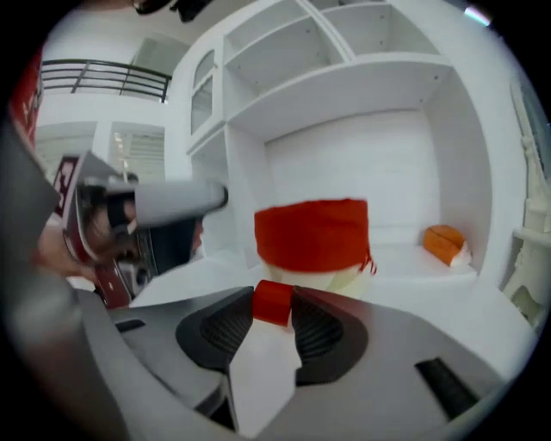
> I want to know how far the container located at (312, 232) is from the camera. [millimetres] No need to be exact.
126
